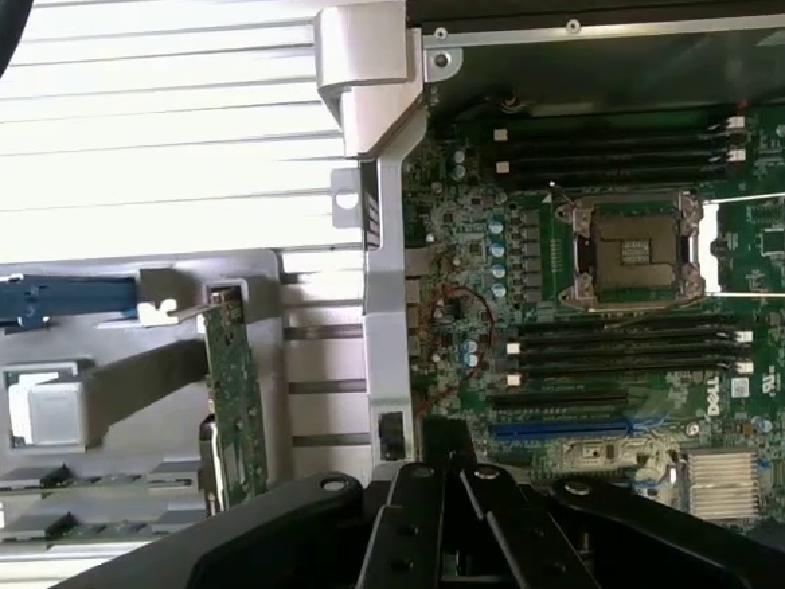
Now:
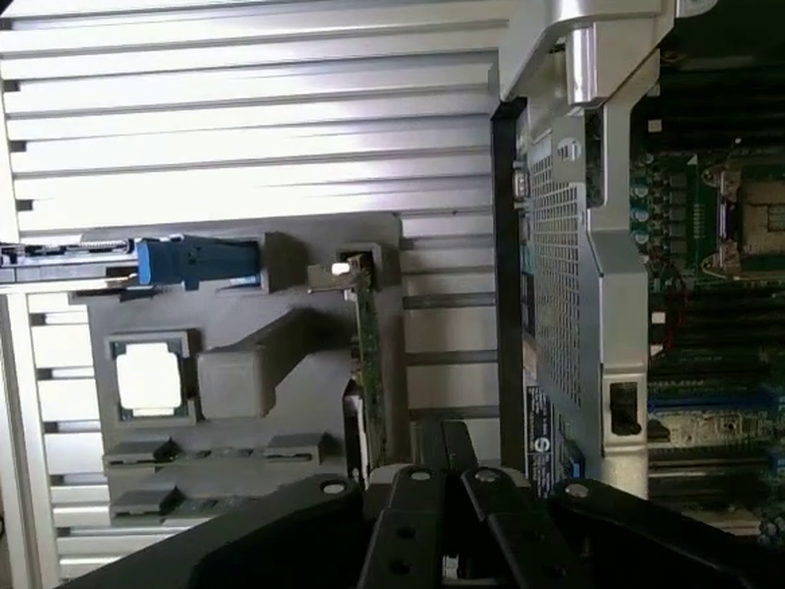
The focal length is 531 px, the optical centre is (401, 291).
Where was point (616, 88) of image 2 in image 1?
[374, 144]
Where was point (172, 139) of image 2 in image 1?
[70, 180]
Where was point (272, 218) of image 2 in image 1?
[161, 254]
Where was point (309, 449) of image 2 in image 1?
[189, 475]
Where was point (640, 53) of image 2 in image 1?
[393, 114]
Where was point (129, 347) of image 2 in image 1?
[22, 377]
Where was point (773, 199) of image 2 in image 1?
[625, 235]
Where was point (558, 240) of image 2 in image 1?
hidden
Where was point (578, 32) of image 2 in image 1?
[344, 95]
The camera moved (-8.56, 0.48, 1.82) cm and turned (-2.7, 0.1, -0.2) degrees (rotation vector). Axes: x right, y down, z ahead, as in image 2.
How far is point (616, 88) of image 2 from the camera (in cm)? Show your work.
Same point in image 1: (374, 144)
Lens distortion: small
Without the rotation = (374, 144) rotated by (2.7, -0.1, 0.2) degrees = (373, 117)
Parallax in x = 373 - 616 = -243 px
Pixels from centre = 373 - 401 = -28 px
Depth = (focal length * move right - pixels from centre * move ahead) / parallax = (531 * (-8.56) - (-28) * 1.82) / (-243) = (-4545.36 - (-50.96)) / (-243) = -4494.4 / (-243) = 18.5 cm
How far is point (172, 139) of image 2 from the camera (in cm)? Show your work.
Same point in image 1: (70, 180)
Lens distortion: small
Without the rotation = (70, 180) rotated by (2.7, -0.1, 0.2) degrees = (65, 152)
Parallax in x = 65 - 172 = -107 px
Pixels from centre = 65 - 401 = -336 px
Depth = (focal length * move right - pixels from centre * move ahead) / parallax = (531 * (-8.56) - (-336) * 1.82) / (-107) = (-4545.36 - (-611.52)) / (-107) = -3933.84 / (-107) = 36.8 cm
